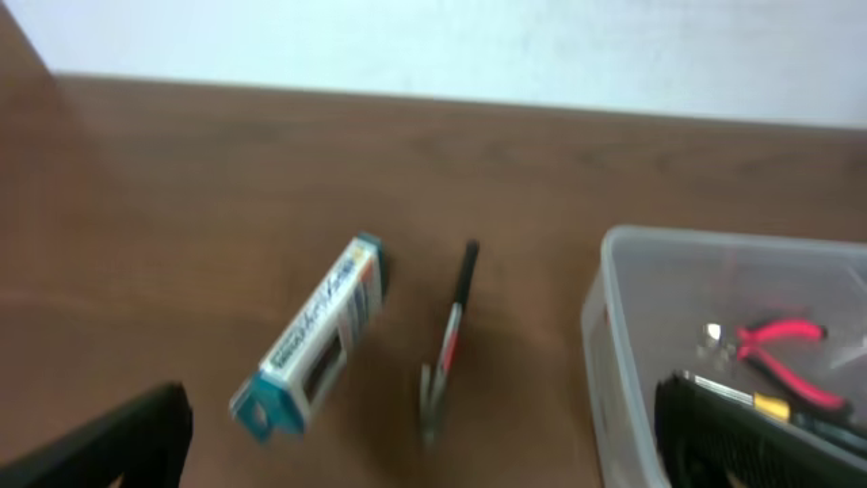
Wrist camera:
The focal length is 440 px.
the box at <275, 401> observed depth ... 268 millimeters.
the box at <275, 401> side relative to gripper (left/right) ... Left.
gripper lateral delta to the container at <684, 279> ... Right 196 millimeters.
the container at <684, 279> forward distance from tips along the approach axis ... 227 millimeters.
